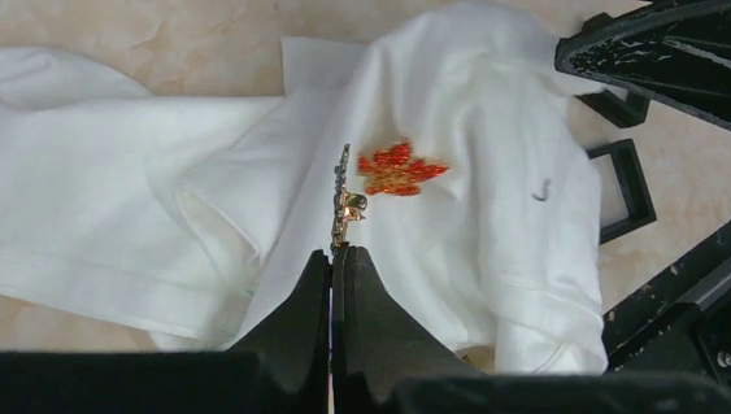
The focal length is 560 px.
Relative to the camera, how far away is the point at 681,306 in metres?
0.491

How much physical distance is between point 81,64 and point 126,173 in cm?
7.1

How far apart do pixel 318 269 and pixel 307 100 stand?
0.217 meters

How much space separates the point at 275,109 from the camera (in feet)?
1.073

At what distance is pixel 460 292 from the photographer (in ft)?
1.125

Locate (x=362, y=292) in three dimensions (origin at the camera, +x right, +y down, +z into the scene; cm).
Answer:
(-0.1, 1.6, 10.9)

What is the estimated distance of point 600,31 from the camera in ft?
0.671

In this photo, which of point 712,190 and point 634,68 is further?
point 712,190

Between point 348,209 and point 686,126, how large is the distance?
463 mm

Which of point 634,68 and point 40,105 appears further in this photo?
point 40,105

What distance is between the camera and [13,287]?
271mm

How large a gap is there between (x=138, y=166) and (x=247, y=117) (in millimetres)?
66

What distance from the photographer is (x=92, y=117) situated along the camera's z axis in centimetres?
26.3

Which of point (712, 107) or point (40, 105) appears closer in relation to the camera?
point (712, 107)

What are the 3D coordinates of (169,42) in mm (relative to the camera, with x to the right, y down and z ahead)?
(-119, -100, 332)

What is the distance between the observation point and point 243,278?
302 mm

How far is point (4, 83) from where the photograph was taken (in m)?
0.279
